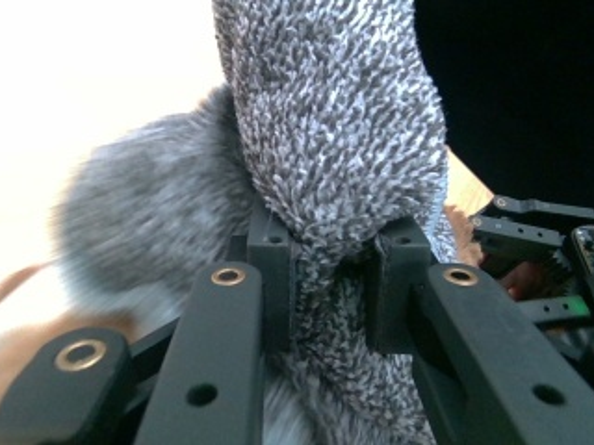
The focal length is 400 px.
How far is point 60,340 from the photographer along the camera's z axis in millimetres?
62

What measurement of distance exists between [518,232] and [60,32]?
330 mm

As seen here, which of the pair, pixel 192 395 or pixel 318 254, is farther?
pixel 318 254

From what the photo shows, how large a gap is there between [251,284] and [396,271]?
1.21 inches

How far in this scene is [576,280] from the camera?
0.196 metres

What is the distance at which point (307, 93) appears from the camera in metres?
0.090

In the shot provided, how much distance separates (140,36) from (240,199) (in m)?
0.275

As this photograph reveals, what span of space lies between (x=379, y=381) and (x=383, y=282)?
0.094 feet

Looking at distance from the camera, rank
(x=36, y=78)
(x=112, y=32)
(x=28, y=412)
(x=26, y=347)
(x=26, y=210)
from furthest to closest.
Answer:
1. (x=112, y=32)
2. (x=36, y=78)
3. (x=26, y=210)
4. (x=26, y=347)
5. (x=28, y=412)

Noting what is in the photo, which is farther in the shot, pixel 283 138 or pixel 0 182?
pixel 0 182

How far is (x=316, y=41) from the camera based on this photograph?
3.51 inches

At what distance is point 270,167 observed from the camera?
92 millimetres

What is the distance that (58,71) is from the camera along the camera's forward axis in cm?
26.6

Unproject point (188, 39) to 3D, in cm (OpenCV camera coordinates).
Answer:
(-9.7, -16.3, 35.6)

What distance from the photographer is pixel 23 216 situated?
0.668 feet

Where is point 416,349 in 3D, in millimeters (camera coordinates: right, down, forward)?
(24, 26, 81)

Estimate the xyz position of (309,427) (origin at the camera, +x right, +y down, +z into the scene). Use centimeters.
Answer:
(0.3, 5.3, 10.4)

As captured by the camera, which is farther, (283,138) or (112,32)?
(112,32)

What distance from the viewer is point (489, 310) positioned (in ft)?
0.219

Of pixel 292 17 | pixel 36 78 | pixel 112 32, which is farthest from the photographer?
pixel 112 32

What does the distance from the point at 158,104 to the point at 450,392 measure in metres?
0.282

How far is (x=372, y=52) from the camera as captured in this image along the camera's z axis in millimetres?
89
